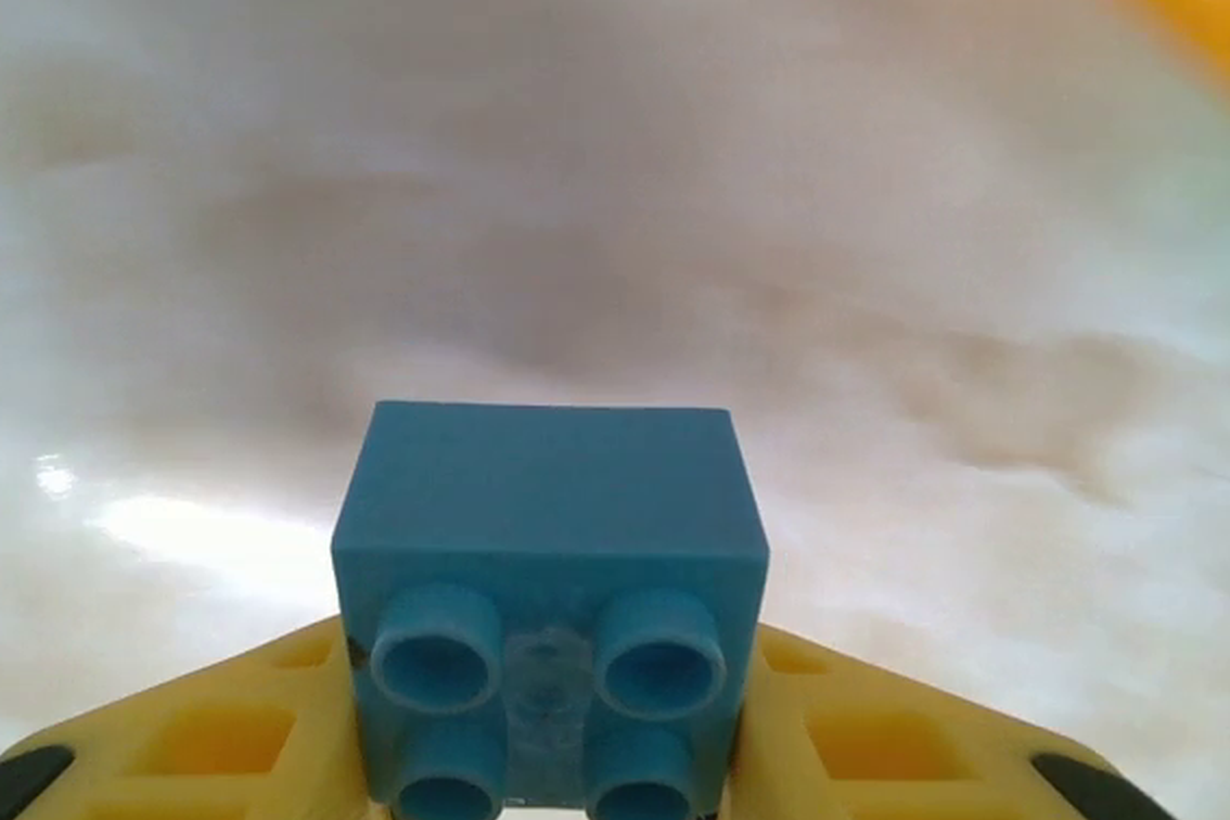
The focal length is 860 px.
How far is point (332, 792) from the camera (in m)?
0.067
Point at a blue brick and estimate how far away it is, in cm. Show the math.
Location: (549, 567)
Endpoints: (344, 616), (754, 625)
Size in the image = sqrt((754 - 344)^2 + (625 - 616)^2) = 410 px
Actual size ≈ 3.3 cm
Depth = focal length * actual size / size in the image = 860 * 3.3 / 410 = 6.9 cm
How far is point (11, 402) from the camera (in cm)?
11.1
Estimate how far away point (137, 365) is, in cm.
11.2
